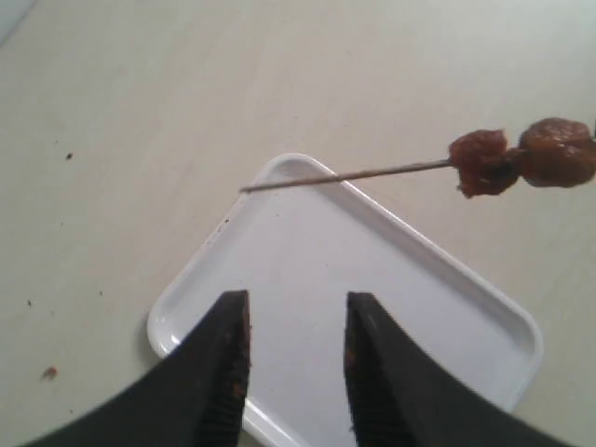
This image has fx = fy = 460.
Prompt: how far point [477, 301] from point [19, 291]
[1] 24.7 in
[2] 14.1 in
Response: 2

Prompt: Compare point [421, 362] with point [23, 308]: which one is closer to the camera?
[1] point [23, 308]
[2] point [421, 362]
Response: 2

Prompt: Using depth, how far is point [421, 362] from point [491, 101]?
[1] 14.7 in
[2] 29.1 in
Response: 1

Prompt: What distance separates point [19, 291] from the camera?
[1] 30.7 in
[2] 14.1 in
Response: 2

Prompt: between point [392, 49] and point [223, 363] which is further from camera
[1] point [223, 363]
[2] point [392, 49]
Response: 2

